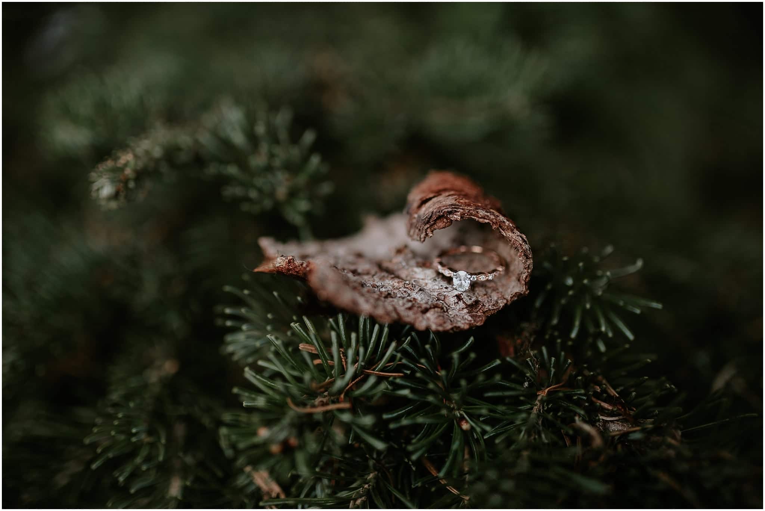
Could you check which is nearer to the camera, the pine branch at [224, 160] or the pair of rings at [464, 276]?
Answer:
That's the pair of rings.
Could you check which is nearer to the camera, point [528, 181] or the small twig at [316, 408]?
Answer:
That's the small twig at [316, 408].
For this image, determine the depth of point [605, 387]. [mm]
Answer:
I'd say 145 millimetres.
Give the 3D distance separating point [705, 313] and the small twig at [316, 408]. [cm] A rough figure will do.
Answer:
It's about 18 centimetres.
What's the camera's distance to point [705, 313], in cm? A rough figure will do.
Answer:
22 centimetres, roughly.
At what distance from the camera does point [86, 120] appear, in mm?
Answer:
Its depth is about 190 millimetres.
